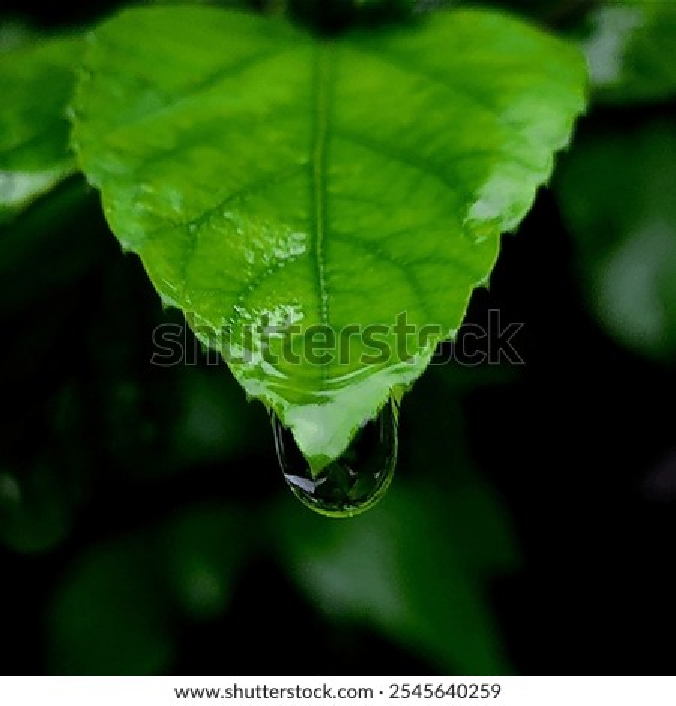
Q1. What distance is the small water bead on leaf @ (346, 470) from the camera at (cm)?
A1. That's 7.9 cm.

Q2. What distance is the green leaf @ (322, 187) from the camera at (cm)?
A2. That's 7.6 cm.

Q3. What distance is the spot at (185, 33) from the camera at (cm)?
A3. That's 8.8 cm.

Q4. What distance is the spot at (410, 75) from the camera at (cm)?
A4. That's 8.6 cm.

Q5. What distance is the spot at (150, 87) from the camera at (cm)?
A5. That's 8.3 cm.

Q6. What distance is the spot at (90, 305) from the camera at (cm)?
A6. That's 10.8 cm.

